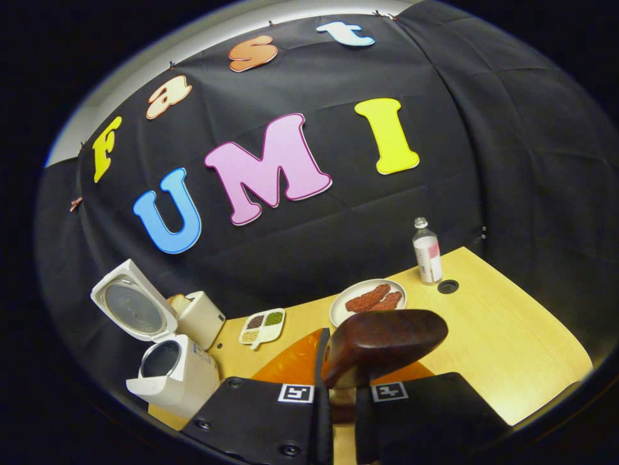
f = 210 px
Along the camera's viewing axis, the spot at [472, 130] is 521 mm out.
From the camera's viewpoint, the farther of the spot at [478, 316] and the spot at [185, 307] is the spot at [185, 307].
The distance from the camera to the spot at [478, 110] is 443 mm.
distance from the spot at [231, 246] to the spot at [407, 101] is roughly 866 mm
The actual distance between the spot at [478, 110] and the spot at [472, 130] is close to 109 mm.
